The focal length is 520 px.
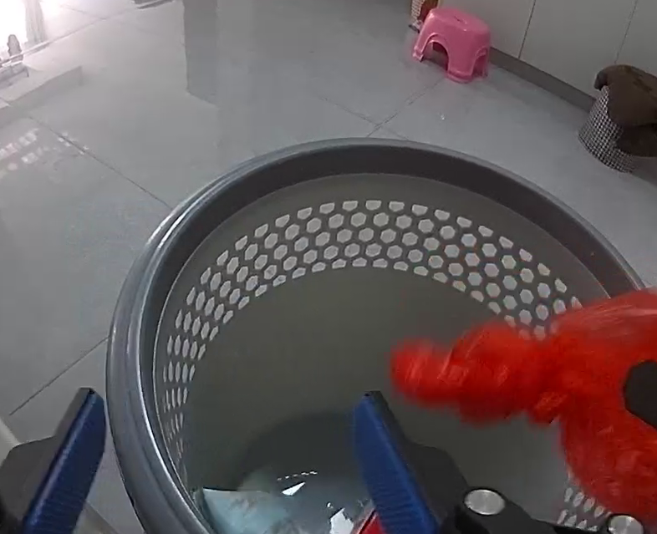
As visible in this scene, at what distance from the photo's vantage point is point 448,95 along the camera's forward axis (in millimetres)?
1898

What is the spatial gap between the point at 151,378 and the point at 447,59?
6.990ft

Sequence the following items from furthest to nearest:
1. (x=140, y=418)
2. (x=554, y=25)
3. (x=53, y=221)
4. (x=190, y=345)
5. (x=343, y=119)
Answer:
(x=554, y=25) > (x=343, y=119) > (x=53, y=221) > (x=190, y=345) > (x=140, y=418)

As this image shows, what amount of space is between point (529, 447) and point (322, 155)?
0.698ft

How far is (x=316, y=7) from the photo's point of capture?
241.6cm

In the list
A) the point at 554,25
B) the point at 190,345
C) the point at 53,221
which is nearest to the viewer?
the point at 190,345

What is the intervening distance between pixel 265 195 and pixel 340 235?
65mm

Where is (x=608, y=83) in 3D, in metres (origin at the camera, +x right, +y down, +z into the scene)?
(1.104, -0.679, 1.665)

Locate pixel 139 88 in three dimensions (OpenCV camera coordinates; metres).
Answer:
(-0.664, -0.655, 1.682)

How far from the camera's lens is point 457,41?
1.931 metres

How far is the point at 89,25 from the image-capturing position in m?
2.074

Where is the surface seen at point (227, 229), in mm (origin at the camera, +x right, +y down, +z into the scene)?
(-49, -18, 244)

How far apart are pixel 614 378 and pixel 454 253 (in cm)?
18.8

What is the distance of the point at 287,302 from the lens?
321 millimetres

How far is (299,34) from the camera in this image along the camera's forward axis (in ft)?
6.957

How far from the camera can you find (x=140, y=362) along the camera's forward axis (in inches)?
6.54

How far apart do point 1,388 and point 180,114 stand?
3.484ft

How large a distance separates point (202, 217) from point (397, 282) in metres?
0.154

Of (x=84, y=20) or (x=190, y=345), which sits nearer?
(x=190, y=345)

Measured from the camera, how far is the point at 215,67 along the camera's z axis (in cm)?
184.3

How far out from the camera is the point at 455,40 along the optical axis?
1.932m

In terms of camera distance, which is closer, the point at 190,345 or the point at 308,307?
the point at 190,345

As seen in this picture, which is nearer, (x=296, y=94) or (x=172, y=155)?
(x=172, y=155)
